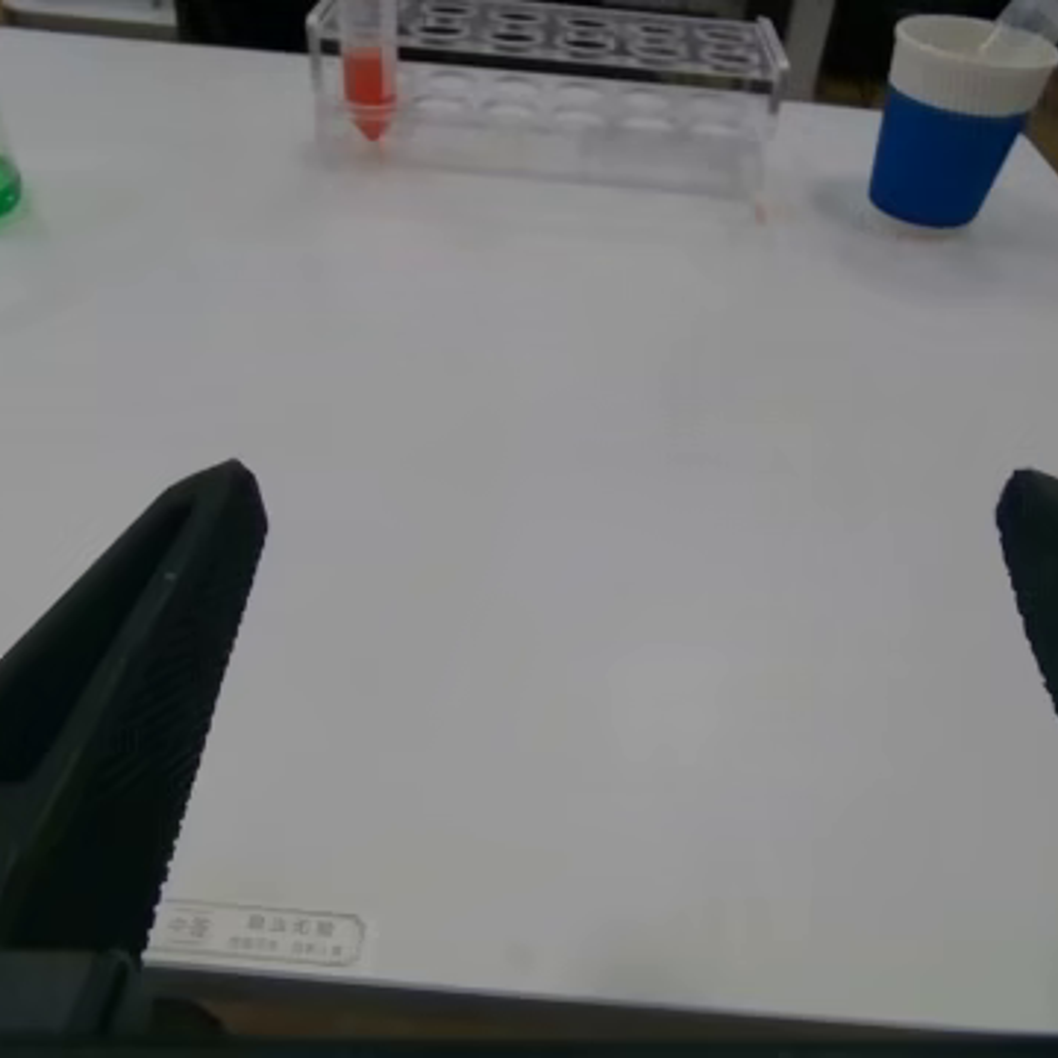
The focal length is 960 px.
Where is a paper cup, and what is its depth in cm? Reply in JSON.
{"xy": [962, 86], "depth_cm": 44.5}
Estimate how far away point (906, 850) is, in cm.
24.7
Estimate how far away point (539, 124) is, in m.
0.51
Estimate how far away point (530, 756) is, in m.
0.26
